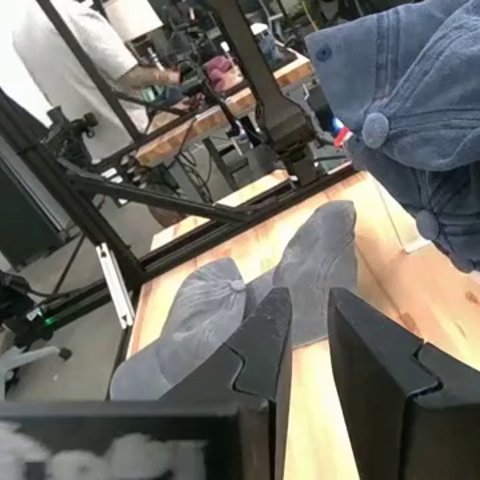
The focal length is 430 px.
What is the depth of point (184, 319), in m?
0.496
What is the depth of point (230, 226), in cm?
81.0
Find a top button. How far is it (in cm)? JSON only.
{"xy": [375, 128], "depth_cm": 21.0}
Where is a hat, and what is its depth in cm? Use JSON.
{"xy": [315, 268], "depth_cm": 45.6}
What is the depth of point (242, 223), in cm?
80.2
